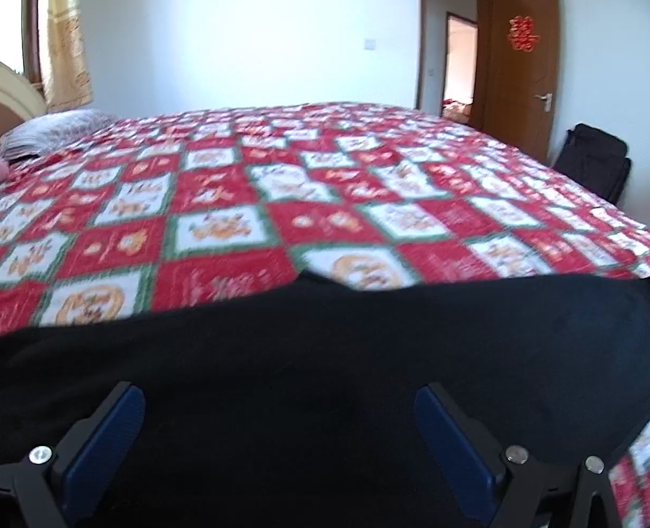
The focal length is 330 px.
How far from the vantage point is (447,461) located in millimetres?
76

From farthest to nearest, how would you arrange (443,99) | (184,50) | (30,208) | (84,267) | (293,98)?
1. (443,99)
2. (293,98)
3. (184,50)
4. (30,208)
5. (84,267)

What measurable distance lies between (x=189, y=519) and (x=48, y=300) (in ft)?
0.627

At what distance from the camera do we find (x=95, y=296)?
0.604 ft

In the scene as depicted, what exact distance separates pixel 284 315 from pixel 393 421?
0.246 ft

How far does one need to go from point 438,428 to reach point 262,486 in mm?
68

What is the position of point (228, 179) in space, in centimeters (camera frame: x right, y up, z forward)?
(-12.2, 11.2, 40.0)

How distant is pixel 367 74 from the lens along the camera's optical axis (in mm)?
2202

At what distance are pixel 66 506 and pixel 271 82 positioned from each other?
2.445m

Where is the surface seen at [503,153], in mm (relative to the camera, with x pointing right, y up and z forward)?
(544, 338, 838)

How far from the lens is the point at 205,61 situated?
182.7cm

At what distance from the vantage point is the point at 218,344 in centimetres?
14.3

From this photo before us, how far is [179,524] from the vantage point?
0.267 ft

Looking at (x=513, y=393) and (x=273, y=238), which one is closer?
(x=513, y=393)

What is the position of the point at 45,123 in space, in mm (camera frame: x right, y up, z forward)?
(-925, 524, 732)

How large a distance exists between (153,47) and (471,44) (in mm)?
4005

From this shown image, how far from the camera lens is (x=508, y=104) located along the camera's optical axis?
2.287 meters

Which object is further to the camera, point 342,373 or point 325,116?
point 325,116

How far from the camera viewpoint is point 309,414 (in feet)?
0.419

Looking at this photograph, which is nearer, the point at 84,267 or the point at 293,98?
the point at 84,267

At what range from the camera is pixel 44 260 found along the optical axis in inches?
8.44

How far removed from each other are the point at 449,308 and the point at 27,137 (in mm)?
1178

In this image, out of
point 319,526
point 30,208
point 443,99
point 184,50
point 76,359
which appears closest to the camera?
point 319,526
